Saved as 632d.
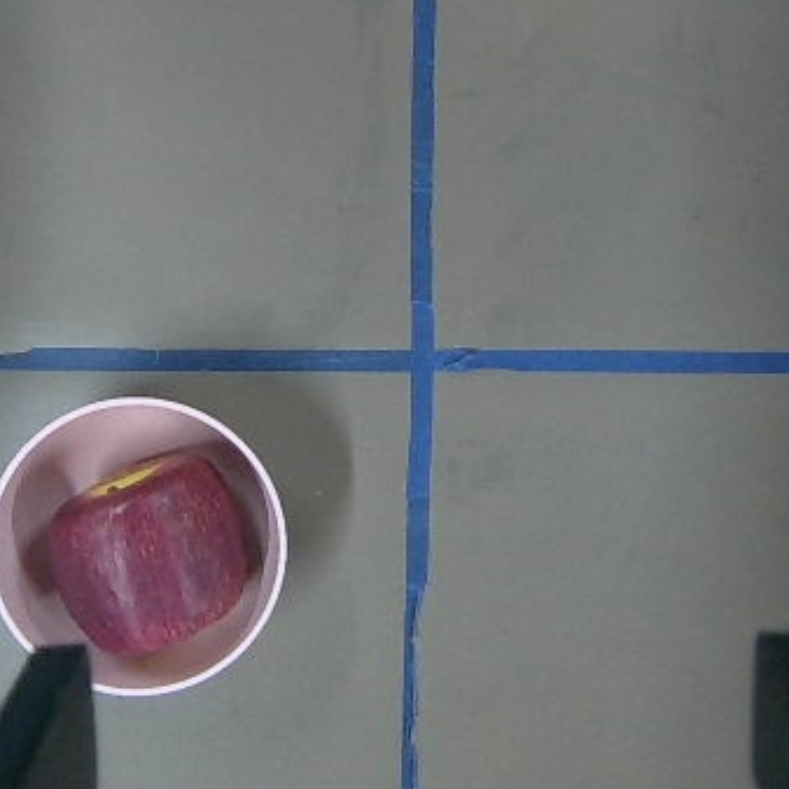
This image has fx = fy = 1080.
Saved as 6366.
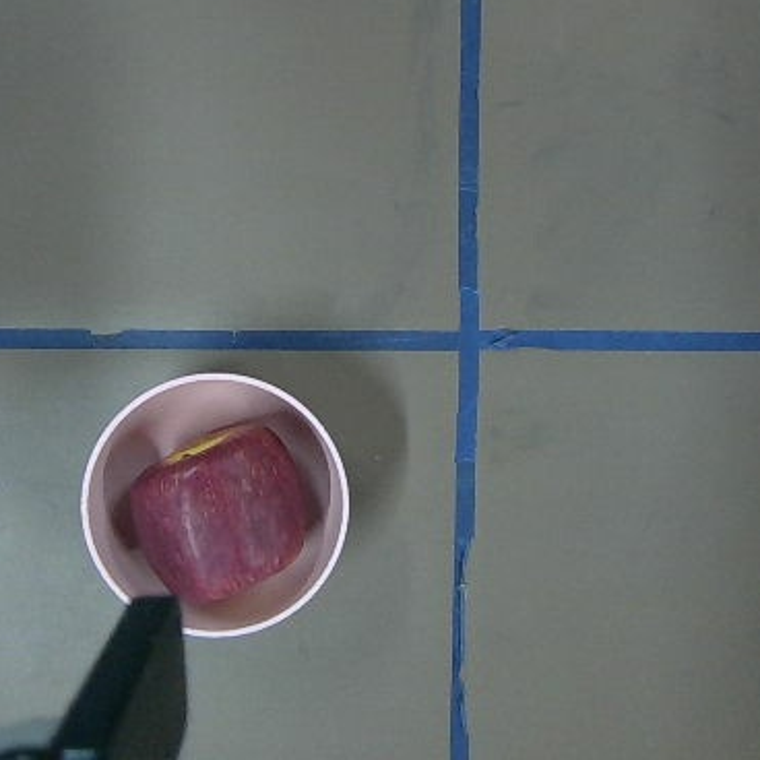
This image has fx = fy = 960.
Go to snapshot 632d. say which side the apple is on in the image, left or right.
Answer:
Left.
